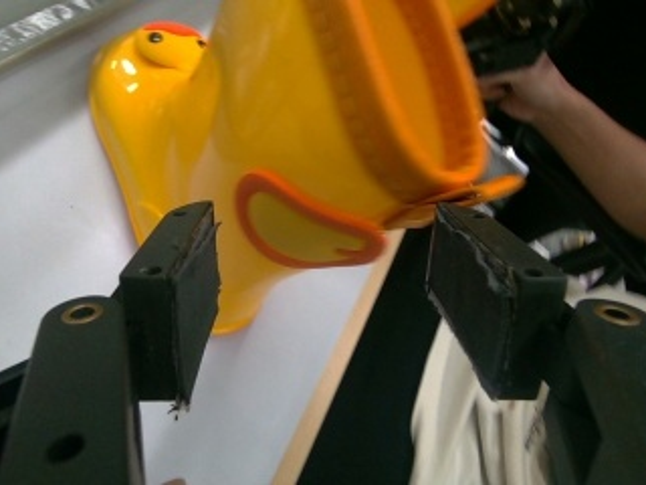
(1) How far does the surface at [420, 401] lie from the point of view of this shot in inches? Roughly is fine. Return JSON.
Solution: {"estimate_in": 15}
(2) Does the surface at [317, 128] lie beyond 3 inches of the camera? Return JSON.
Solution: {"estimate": true}
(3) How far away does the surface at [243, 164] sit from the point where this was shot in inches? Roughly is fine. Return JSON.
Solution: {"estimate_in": 6}
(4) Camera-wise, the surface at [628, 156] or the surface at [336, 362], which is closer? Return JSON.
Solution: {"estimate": "surface at [336, 362]"}
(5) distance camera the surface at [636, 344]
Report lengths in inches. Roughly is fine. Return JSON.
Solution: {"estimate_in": 3}
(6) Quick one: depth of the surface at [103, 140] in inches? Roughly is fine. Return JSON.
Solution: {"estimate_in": 10}
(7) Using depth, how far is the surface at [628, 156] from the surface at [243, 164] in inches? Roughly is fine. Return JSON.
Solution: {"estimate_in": 21}
